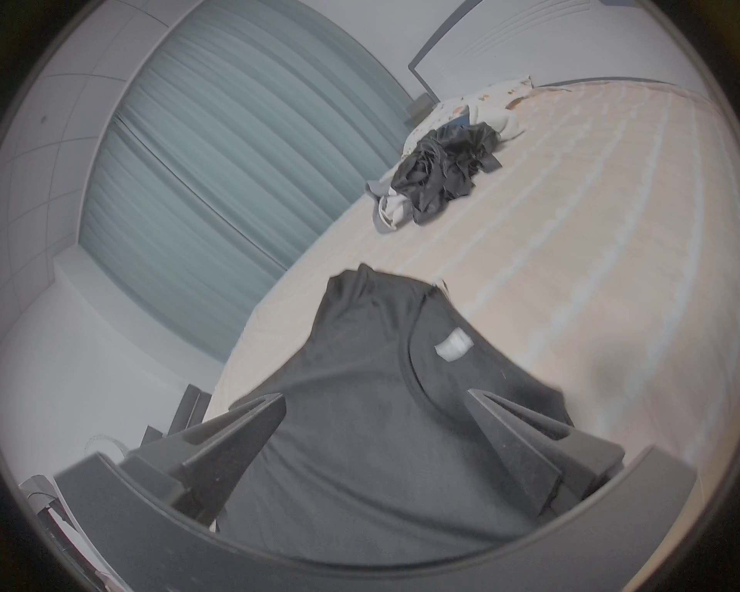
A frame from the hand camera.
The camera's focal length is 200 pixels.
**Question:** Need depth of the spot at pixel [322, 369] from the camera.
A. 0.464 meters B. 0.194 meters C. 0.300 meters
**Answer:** C. 0.300 meters

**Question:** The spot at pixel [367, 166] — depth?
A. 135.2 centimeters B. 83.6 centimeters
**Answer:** A. 135.2 centimeters

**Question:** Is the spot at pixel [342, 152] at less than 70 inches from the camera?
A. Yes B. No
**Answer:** A. Yes

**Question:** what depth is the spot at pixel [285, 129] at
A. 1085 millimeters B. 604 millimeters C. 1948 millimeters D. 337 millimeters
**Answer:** A. 1085 millimeters

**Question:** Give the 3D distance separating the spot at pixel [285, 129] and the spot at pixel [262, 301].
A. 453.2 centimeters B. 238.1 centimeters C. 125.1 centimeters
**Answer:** C. 125.1 centimeters

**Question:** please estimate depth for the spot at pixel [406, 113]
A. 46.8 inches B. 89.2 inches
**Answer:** A. 46.8 inches

